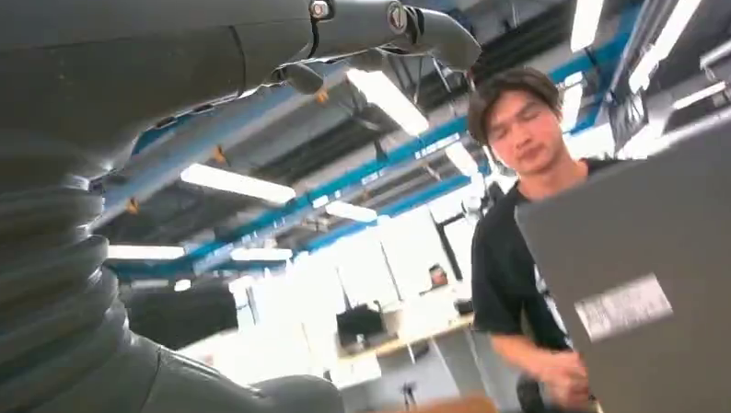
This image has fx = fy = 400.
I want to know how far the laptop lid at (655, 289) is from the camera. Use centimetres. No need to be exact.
30

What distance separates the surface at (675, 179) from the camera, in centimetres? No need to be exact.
30

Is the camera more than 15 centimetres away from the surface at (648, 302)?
Yes.

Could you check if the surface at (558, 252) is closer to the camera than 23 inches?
Yes.

